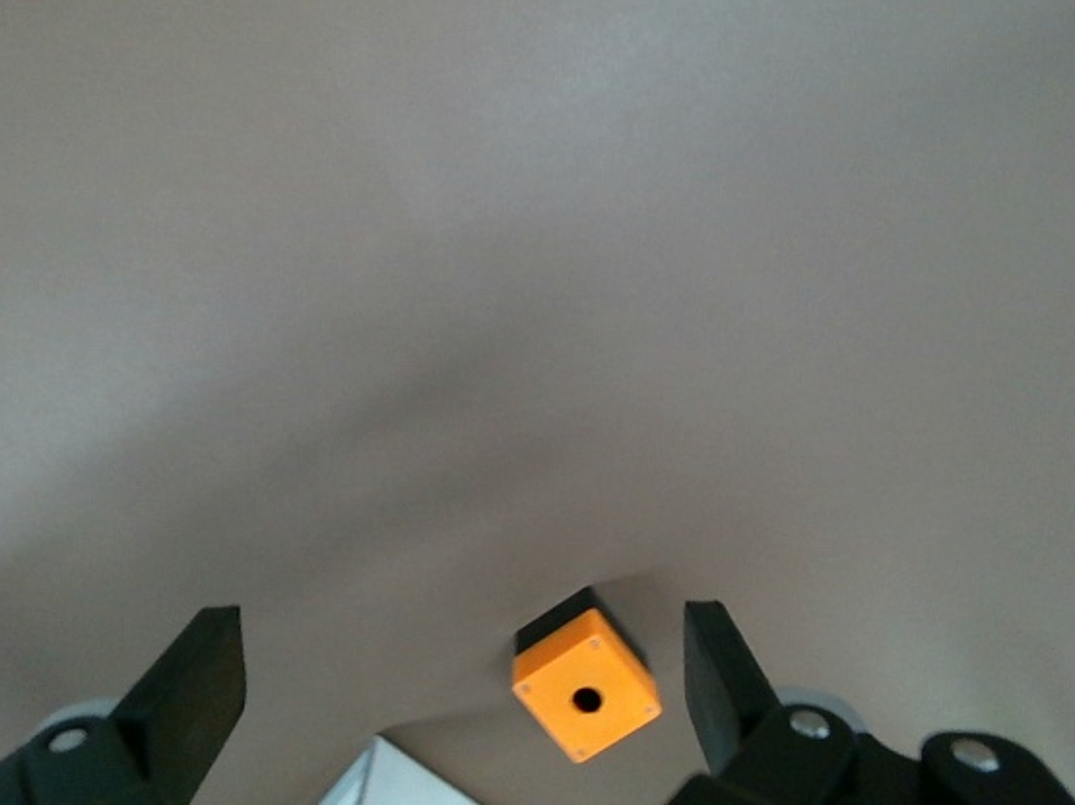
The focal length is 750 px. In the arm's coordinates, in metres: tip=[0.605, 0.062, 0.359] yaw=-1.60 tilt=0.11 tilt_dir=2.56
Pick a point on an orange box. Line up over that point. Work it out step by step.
Orange box: pixel (583, 679)
Going straight down, the gripper lands at: (522, 320)
Gap right in the picture ≈ 0.041 m
Gap up in the picture ≈ -0.235 m
Picture right, in the arm's axes = (cos(yaw), sin(yaw)) = (cos(-1.60), sin(-1.60)) = (-0.029, -1.000)
Picture up, in the arm's axes = (-sin(yaw), cos(yaw)) = (1.000, -0.029)
Move = gap right × picture right + gap up × picture up = 0.041 × (-0.029, -1.000) + (-0.235) × (1.000, -0.029) = (-0.236, -0.034) m
Goal = tip + move = (0.605, 0.062) + (-0.236, -0.034) = (0.369, 0.028) m
Length of the move = √((-0.236)² + (-0.034)²) = 0.238 m
Lined up to begin with (within 0.02 m)? 0.238 ≥ 0.02, so no
